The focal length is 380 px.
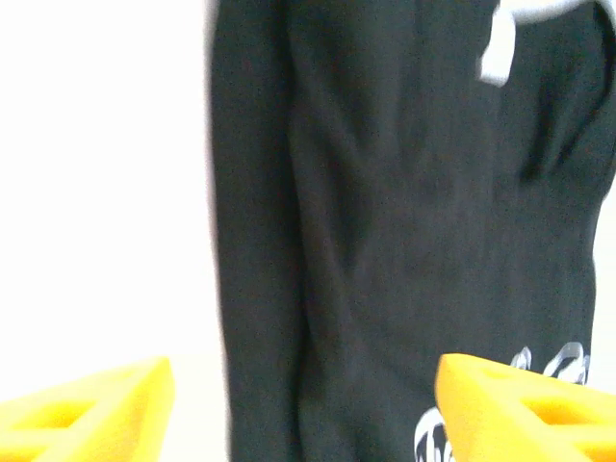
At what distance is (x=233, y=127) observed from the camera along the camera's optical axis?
13.6cm

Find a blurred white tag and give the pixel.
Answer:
[496, 53]

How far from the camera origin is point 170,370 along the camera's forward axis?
0.09m

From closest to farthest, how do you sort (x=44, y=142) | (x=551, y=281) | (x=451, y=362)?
(x=451, y=362)
(x=44, y=142)
(x=551, y=281)

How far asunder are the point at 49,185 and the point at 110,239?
0.074 feet

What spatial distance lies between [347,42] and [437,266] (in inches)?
4.49

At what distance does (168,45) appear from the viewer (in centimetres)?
12.3

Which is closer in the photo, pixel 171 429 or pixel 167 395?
pixel 167 395

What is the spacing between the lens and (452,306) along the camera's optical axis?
0.666ft

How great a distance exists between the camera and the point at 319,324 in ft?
0.52

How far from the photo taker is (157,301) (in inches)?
5.01

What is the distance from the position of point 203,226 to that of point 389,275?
3.45 inches

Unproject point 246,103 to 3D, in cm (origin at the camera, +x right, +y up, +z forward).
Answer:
(-2.0, 4.6, 13.6)

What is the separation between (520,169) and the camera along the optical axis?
235mm

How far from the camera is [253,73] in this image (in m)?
0.14

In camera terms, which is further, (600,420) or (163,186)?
(163,186)

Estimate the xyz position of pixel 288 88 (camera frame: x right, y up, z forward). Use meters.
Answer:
(-0.005, 0.055, 0.144)
